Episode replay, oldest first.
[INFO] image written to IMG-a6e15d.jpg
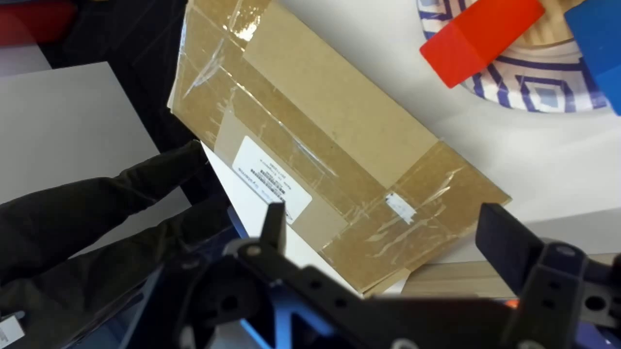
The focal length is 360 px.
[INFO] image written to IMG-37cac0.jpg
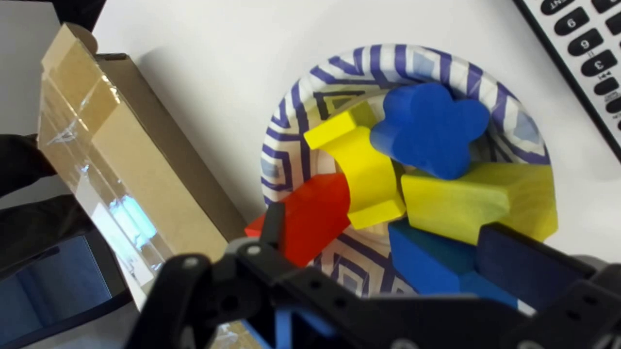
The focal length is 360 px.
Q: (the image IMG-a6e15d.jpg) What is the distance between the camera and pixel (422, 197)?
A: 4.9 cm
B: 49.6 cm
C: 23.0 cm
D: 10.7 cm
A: C: 23.0 cm
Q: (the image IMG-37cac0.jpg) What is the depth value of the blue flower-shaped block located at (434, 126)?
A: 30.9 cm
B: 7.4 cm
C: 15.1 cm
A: C: 15.1 cm
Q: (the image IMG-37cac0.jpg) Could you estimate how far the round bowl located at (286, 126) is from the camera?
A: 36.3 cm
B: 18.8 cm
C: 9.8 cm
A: B: 18.8 cm
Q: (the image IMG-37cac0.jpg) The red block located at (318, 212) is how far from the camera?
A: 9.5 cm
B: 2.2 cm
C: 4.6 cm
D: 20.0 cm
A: D: 20.0 cm
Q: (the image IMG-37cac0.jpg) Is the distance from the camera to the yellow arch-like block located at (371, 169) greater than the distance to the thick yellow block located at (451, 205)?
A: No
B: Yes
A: B: Yes
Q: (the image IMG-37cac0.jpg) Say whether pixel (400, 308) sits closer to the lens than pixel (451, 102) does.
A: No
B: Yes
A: B: Yes
